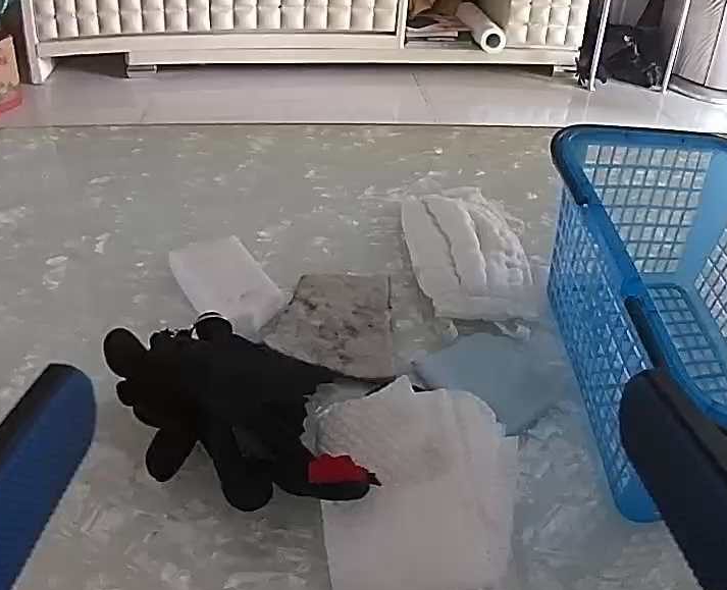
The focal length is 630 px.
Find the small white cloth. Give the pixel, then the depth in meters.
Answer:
[226,272], 0.430 meters

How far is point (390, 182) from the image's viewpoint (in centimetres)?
55.4

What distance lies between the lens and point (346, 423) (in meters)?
0.327

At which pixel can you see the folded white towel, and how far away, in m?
[416, 512], 0.282 m

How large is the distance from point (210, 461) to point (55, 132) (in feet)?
1.406

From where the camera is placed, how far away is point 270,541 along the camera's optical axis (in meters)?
0.306

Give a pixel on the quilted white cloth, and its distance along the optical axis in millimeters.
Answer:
(471, 253), 449 millimeters

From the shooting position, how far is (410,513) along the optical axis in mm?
282

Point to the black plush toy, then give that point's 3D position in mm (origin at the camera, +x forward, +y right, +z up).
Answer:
[220,405], at (309, -71, -57)

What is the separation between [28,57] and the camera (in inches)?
58.17

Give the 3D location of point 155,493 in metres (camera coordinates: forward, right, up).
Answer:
(0.318, -0.111, -0.112)

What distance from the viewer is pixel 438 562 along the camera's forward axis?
261mm

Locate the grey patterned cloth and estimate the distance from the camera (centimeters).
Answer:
[345, 332], 41.1 centimeters

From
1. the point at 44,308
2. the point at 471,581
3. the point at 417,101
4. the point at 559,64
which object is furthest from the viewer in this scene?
the point at 559,64

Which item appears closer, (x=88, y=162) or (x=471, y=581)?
(x=471, y=581)

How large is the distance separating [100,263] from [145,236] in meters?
0.045

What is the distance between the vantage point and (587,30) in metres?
1.691

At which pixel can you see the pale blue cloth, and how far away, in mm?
(497, 374), 395 mm

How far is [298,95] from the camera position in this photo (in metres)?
1.541

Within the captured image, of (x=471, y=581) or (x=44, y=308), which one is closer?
(x=471, y=581)

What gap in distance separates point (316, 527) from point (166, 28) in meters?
1.538

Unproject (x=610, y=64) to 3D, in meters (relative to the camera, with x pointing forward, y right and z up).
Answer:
(1.756, 0.784, 0.697)

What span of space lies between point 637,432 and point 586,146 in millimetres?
326
